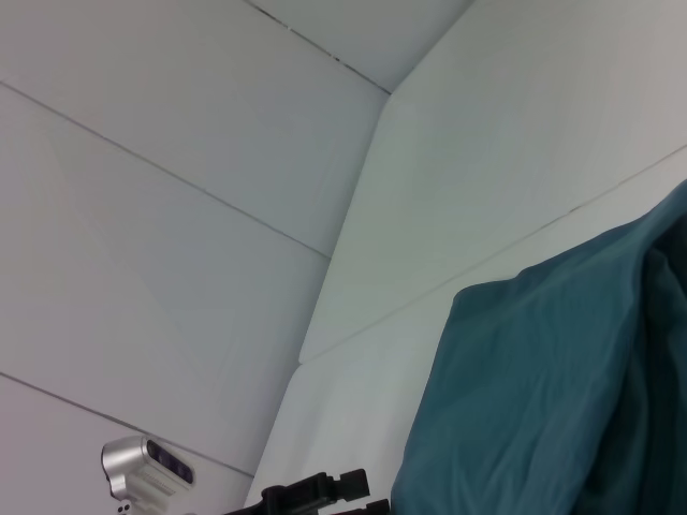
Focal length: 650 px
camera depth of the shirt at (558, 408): 42.0cm
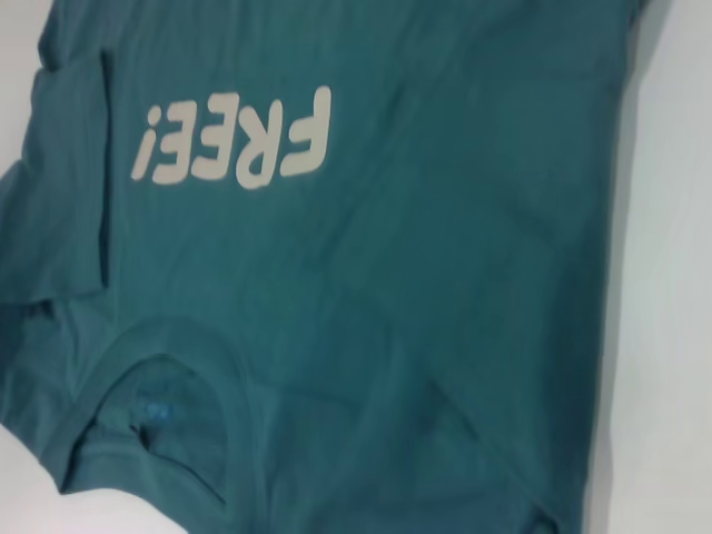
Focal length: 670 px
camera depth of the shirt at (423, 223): 30.9cm
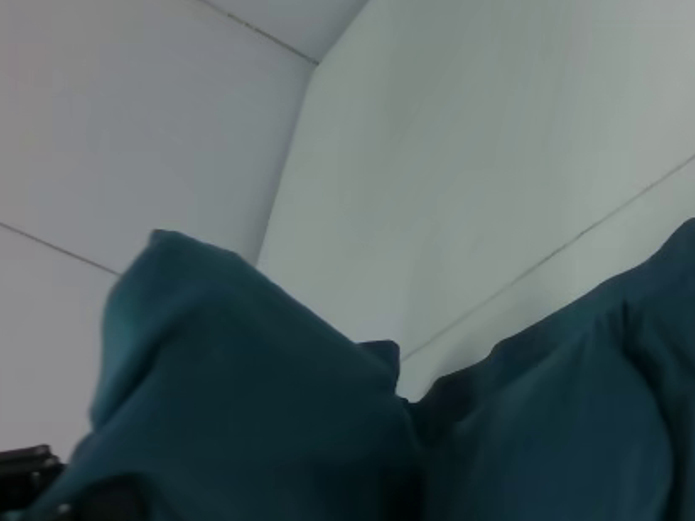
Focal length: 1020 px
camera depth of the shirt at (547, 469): 44.0cm
